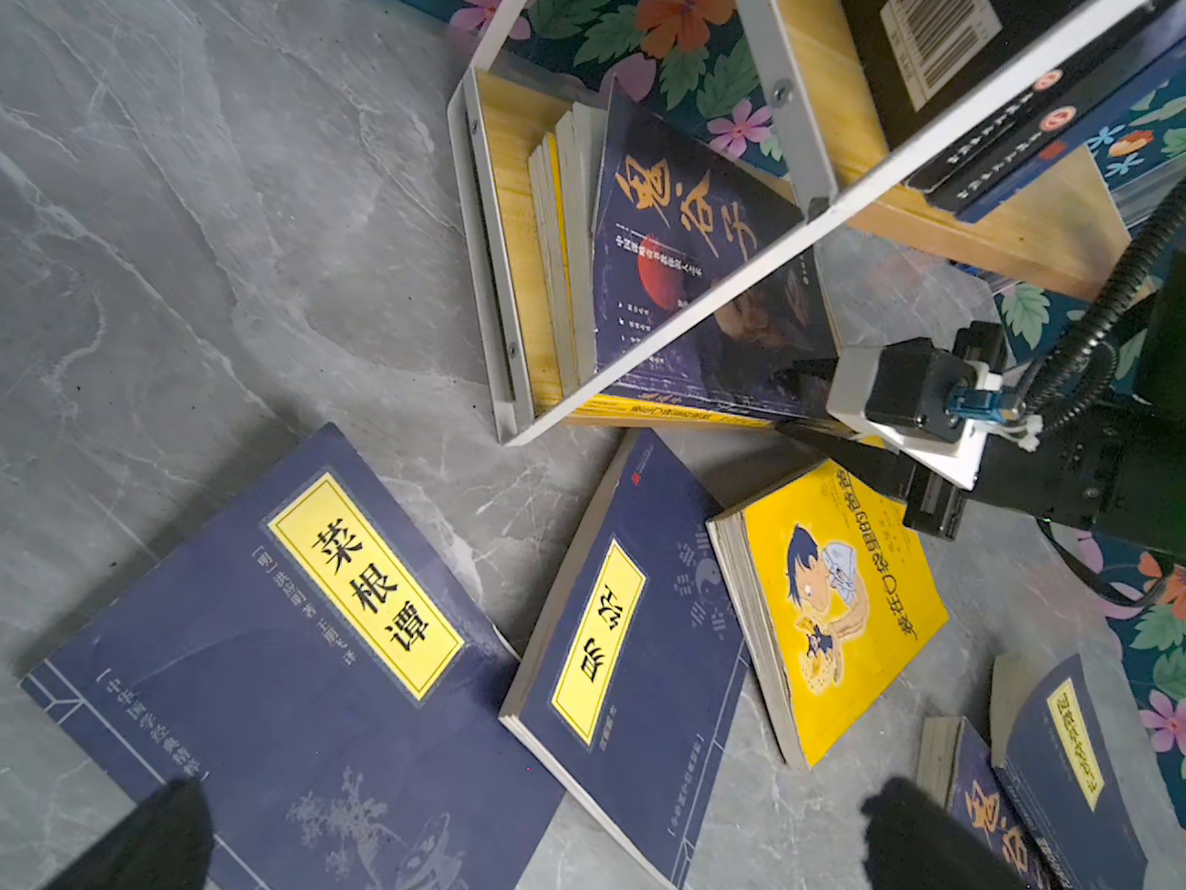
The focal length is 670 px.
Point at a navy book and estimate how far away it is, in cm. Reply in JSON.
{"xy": [297, 667], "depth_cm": 25.6}
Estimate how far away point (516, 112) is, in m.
0.388
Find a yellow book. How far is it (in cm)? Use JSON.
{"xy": [819, 554], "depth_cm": 43.2}
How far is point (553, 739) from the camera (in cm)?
28.6
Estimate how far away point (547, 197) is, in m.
0.363
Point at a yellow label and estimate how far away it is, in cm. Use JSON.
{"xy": [324, 529], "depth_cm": 27.1}
